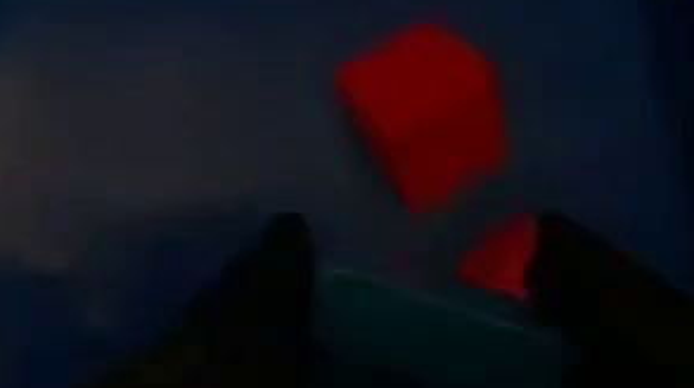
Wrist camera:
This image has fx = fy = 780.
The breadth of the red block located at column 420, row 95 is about 1.3 in.
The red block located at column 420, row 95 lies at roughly 7.2 in from the camera.
